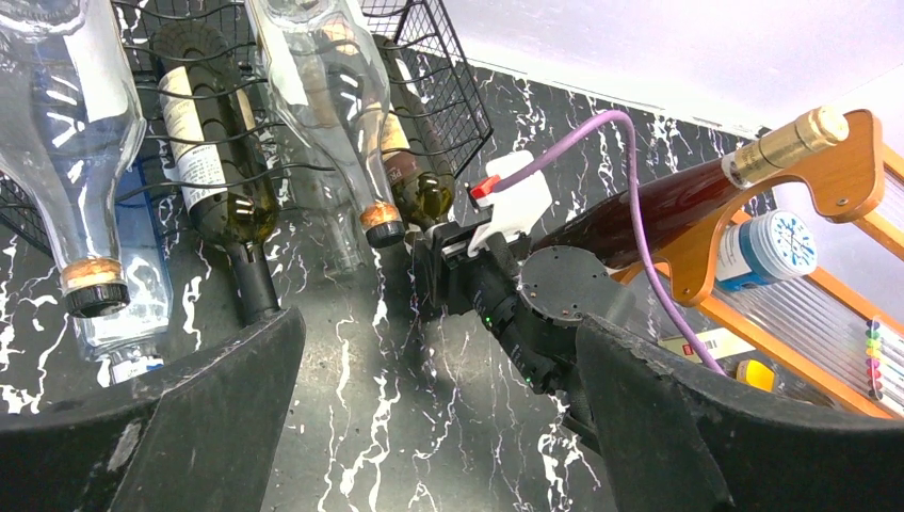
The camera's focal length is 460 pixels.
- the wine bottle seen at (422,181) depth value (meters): 0.47
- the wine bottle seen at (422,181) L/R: left
